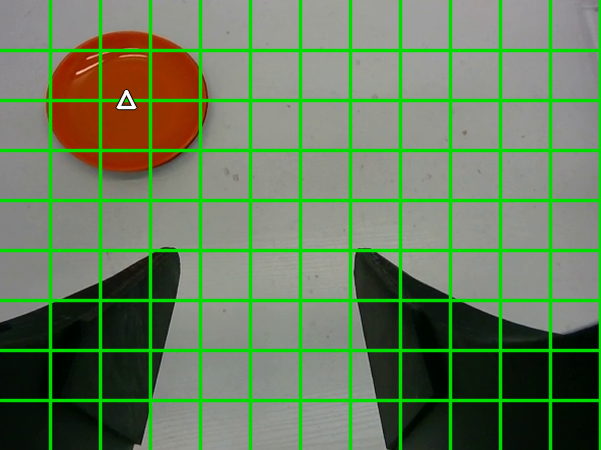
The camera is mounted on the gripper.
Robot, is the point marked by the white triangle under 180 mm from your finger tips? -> No.
